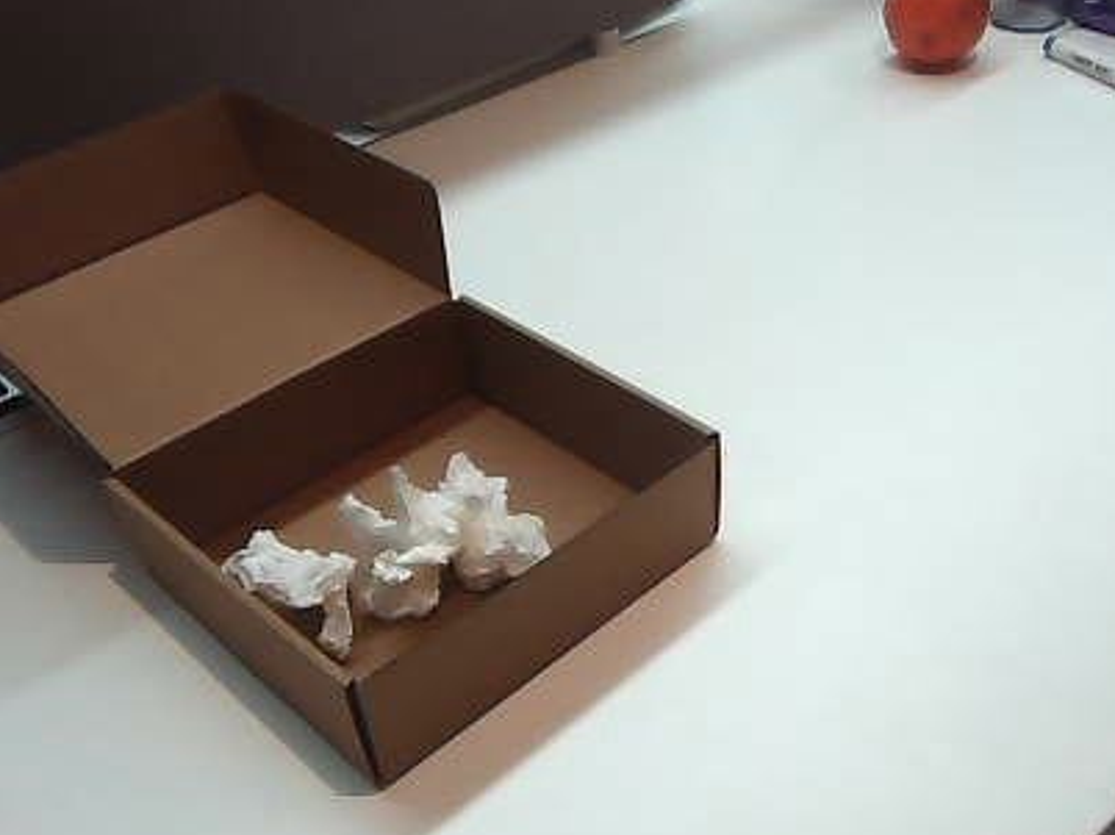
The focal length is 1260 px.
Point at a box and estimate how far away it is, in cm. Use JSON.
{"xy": [209, 284], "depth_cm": 67.7}
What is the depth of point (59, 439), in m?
0.679
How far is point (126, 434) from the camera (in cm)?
58.1
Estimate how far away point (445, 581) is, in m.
0.581
